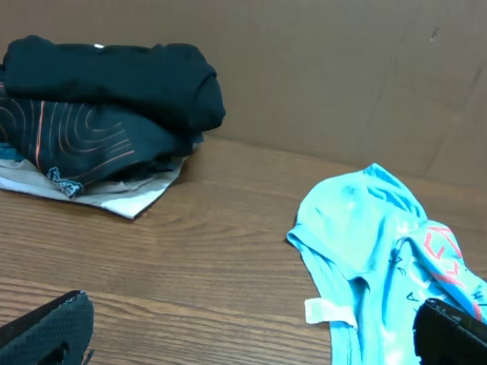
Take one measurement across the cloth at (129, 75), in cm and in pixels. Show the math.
Actual span: about 23.7 cm
Edge pixels: (7, 51), (219, 94)
Span in the image = sqrt((219 - 7)^2 + (94 - 51)^2) = 216 px
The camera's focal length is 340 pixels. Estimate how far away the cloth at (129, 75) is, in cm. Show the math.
Distance = focal length * actual span / span in the image = 340 * 23.7 / 216 = 37.3 cm
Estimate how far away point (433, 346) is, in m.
0.09
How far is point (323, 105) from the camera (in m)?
0.59
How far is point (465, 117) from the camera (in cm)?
59.2
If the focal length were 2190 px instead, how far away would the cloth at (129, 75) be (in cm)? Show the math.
Distance = focal length * actual span / span in the image = 2190 * 23.7 / 216 = 240.3 cm
